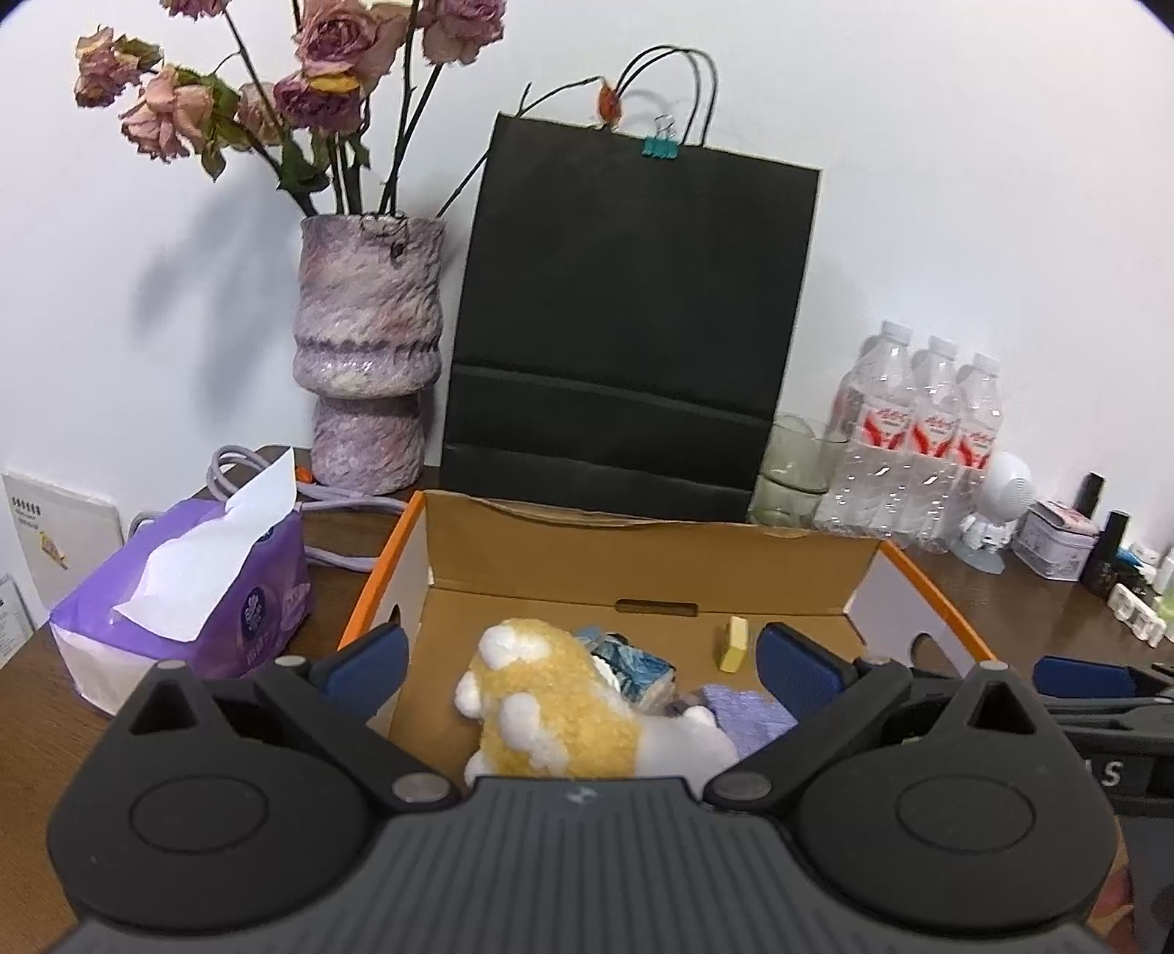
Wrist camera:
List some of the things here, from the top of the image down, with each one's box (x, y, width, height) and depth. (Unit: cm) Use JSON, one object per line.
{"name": "dried pink flower", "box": [274, 74, 88, 60], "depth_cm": 24.5}
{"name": "dried pink flower", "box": [236, 82, 46, 64], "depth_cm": 30.3}
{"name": "black paper bag", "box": [441, 115, 378, 406], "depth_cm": 39.5}
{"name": "teal binder clip", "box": [642, 116, 37, 43], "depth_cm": 34.9}
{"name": "gray stone vase", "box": [294, 215, 149, 279], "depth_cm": 38.3}
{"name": "clear plastic water bottle", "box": [814, 321, 102, 214], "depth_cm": 46.1}
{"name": "clear plastic water bottle", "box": [894, 336, 68, 214], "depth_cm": 48.1}
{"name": "clear plastic water bottle", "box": [923, 354, 79, 195], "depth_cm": 45.9}
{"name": "clear glass cup", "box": [748, 414, 99, 114], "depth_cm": 48.9}
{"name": "cardboard box", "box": [340, 491, 654, 293], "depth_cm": 34.8}
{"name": "yellow white plush toy", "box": [455, 619, 282, 178], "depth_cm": 17.5}
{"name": "purple cloth", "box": [701, 684, 96, 75], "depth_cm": 25.7}

